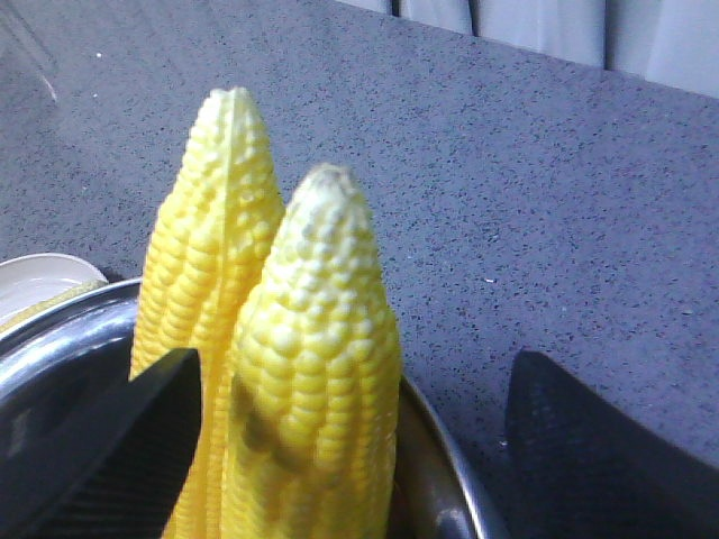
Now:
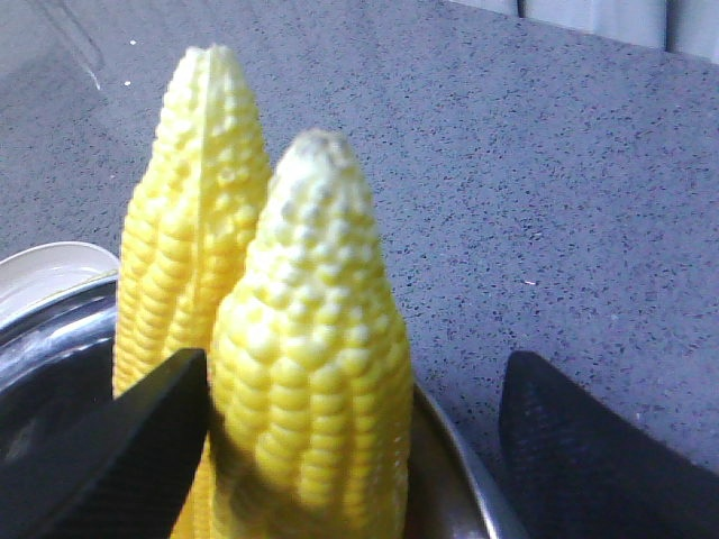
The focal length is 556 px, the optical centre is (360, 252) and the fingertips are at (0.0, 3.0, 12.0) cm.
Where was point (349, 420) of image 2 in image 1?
[357, 398]
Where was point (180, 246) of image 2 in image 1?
[207, 258]
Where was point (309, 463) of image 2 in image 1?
[325, 437]
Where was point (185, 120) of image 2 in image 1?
[212, 152]
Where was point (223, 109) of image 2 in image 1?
[244, 141]
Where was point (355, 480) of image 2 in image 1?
[360, 448]
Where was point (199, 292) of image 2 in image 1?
[222, 297]
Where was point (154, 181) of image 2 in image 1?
[182, 202]
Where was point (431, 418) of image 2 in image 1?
[413, 399]
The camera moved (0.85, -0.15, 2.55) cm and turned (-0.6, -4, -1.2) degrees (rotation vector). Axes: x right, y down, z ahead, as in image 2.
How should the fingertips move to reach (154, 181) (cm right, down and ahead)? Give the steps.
Match in image 1: (182, 202)
Lens distortion: small
Corrected for the turn = (182, 202) rotated by (0.6, 4, 1.2) degrees = (225, 194)
Parallax in x = 225 - 154 = 71 px
Pixels from centre = 225 - 360 = -135 px
Depth = (focal length * move right - pixels from centre * move ahead) / parallax = (556 * 0.85 - (-135) * 2.55) / 71 = (472.6 - (-344.25)) / 71 = 816.85 / 71 = 11.5 cm
Right of the camera = (x - centre x) * depth / focal length = (154 - 360) * 11.5 / 556 = -4.3 cm
Down from the camera = (y - centre y) * depth / focal length = (181 - 252) * 11.5 / 556 = -1.5 cm
From the fingertips = (right, down, depth) - fingertips = (-4.3, -1.5, 11.5) - (0.0, 3.0, 12.0) = (-4.3, -4.5, -0.5) cm
Is that point where the fingertips would close? no
